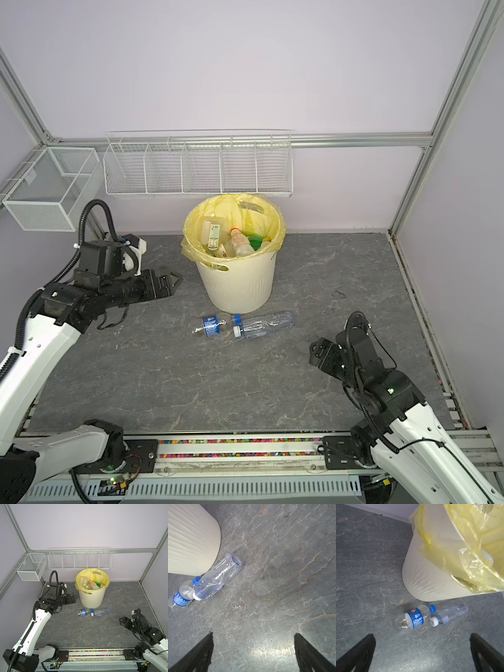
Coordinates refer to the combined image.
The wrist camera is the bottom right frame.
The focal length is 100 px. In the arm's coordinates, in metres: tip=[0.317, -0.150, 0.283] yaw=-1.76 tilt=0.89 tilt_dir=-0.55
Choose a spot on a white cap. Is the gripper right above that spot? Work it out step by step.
White cap: at (434, 621)
Where the gripper would land: (387, 627)
Offset right in the image ≈ 0.157 m
Offset up in the image ≈ 0.018 m
Image right, in the arm's axes = (cos(yaw), sin(yaw)) = (cos(-1.76), sin(-1.76)) = (-0.188, -0.982)
Image up, in the arm's axes = (-sin(yaw), cos(yaw)) = (0.982, -0.188)
Move = offset right * image right + offset up * image up = 0.157 * (-0.188, -0.982) + 0.018 * (0.982, -0.188) = (-0.012, -0.158) m
New position = tip + move = (0.317, -0.150) + (-0.012, -0.158) = (0.305, -0.308) m
Distance to move = sqrt((-0.012)^2 + (-0.158)^2) = 0.158 m
Lined up (within 0.02 m)? 0.158 >= 0.02, so no
